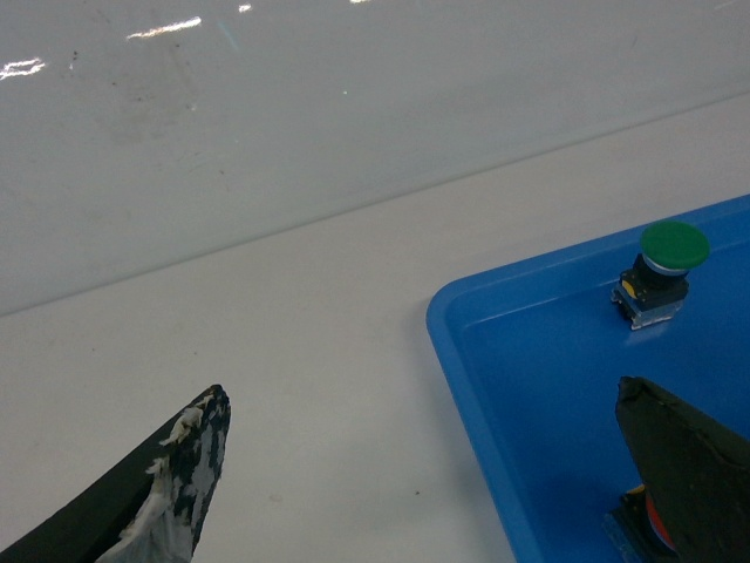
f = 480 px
The off-center distance of the green button from the gripper centerline is 0.17 metres right.
The off-center distance of the shallow blue tray from the gripper centerline is 0.10 metres right.
